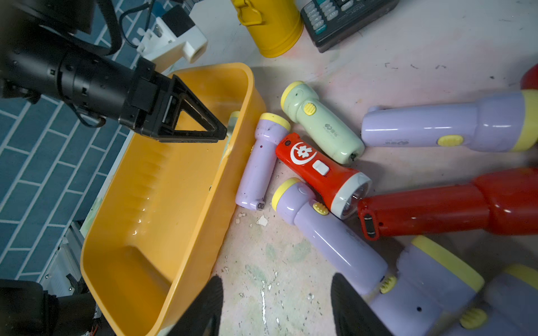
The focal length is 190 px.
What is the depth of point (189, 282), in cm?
22.1
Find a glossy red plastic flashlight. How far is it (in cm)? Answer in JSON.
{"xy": [340, 183], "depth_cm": 18.2}
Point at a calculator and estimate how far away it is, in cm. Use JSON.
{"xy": [333, 19], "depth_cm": 27.9}
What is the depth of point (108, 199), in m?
0.331
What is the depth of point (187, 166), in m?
0.367
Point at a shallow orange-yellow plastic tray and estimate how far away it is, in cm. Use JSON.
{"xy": [155, 236], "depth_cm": 34.9}
